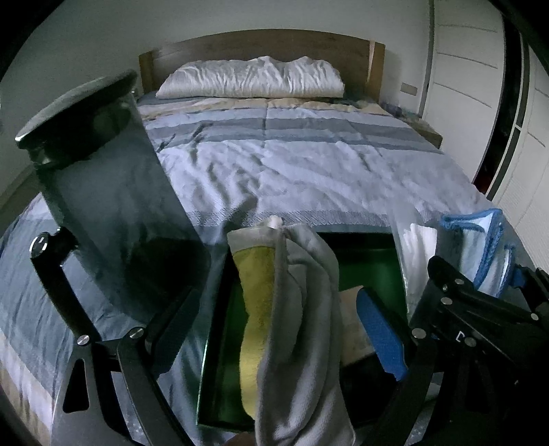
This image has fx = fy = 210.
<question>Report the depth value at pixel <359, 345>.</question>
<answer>About 160 millimetres.</answer>
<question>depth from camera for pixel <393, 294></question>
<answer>It's 227 millimetres away.</answer>
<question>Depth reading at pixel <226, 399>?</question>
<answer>Looks like 149 millimetres.</answer>
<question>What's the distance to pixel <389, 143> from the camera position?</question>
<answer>Roughly 573 millimetres.</answer>
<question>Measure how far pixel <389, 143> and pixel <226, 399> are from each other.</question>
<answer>The distance is about 736 millimetres.</answer>
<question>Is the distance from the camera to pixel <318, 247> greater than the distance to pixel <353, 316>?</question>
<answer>Yes.</answer>
